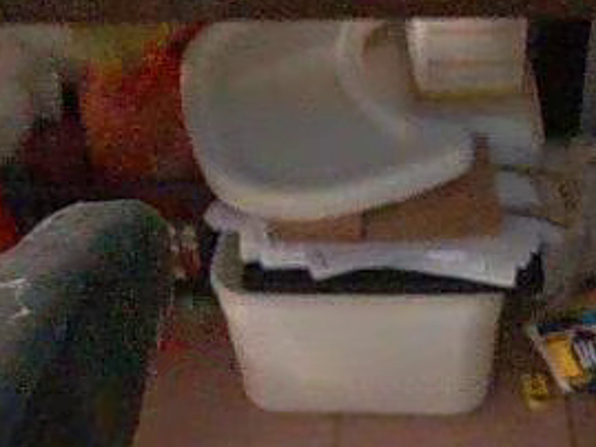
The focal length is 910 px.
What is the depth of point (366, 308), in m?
0.949
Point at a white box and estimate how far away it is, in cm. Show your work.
Pixel: (313, 352)
Edge pixels: (226, 317), (490, 374)
Apparent size = √((490 − 226)² + (374 − 317)²) = 270 px
True size ≈ 30.3 cm
Distance = focal length × true size / apparent size = 910 × 30.3 / 270 = 102.1 cm
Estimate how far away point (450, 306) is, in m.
0.939
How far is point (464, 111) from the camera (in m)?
1.058
